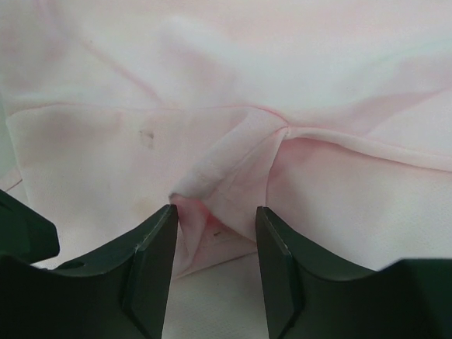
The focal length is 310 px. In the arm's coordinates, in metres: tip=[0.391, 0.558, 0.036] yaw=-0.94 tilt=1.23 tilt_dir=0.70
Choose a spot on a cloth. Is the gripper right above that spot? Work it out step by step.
Cloth: pixel (314, 107)
Going straight down, the gripper lands at: (214, 215)
Gap right in the picture ~ 0.051 m
Gap up in the picture ~ 0.052 m
Picture right, in the arm's axes = (cos(yaw), sin(yaw)) = (cos(-0.94), sin(-0.94)) = (0.590, -0.808)
Picture up, in the arm's axes = (-sin(yaw), cos(yaw)) = (0.808, 0.590)
Move = gap right * picture right + gap up * picture up = 0.051 * (0.590, -0.808) + 0.052 * (0.808, 0.590) = (0.072, -0.011) m
Target = tip + move = (0.391, 0.558) + (0.072, -0.011) = (0.463, 0.547) m
Distance to move = sqrt(0.072**2 + (-0.011)**2) = 0.073 m
Lined up (within 0.02 m)? 0.073 >= 0.02, so no
